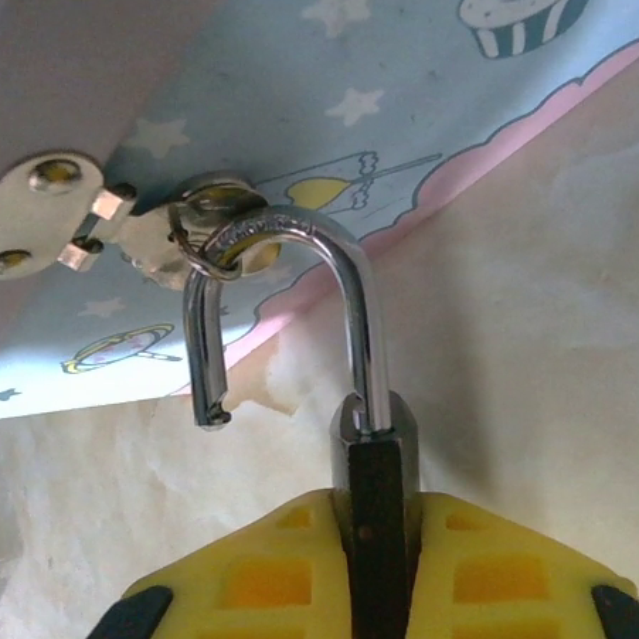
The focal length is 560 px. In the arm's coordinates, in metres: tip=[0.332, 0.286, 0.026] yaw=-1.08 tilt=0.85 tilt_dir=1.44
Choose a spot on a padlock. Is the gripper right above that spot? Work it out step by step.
Padlock: at (379, 459)
Where the gripper would land: (423, 503)
Offset right in the picture ≈ 0.013 m (measured in the arm's xy plane; from this camera angle, the point appears left of the landing spot)
Offset up in the picture ≈ 0.017 m
Picture right, in the arm's axes = (cos(yaw), sin(yaw)) = (cos(-1.08), sin(-1.08)) = (0.471, -0.882)
Picture up, in the arm's axes = (-sin(yaw), cos(yaw)) = (0.882, 0.471)
Move = offset right × picture right + offset up × picture up = 0.013 × (0.471, -0.882) + 0.017 × (0.882, 0.471) = (0.021, -0.003) m
Target = tip + move = (0.332, 0.286) + (0.021, -0.003) = (0.353, 0.283) m
Length of the move = √(0.021² + (-0.003)²) = 0.021 m
Lined up (within 0.02 m)? 0.021 ≥ 0.02, so no
